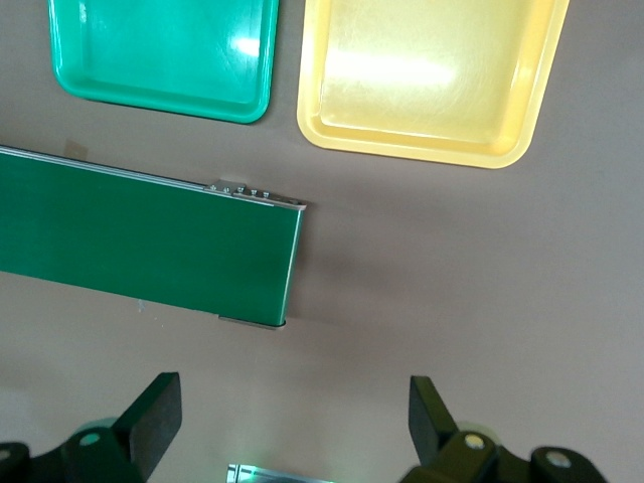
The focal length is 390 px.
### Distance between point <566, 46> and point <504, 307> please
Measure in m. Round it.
Approximately 0.32 meters.

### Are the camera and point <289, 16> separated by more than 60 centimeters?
No.

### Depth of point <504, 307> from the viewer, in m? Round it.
Approximately 0.53 meters.

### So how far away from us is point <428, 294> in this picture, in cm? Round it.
Approximately 53 centimeters.

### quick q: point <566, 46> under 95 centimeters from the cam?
Yes.

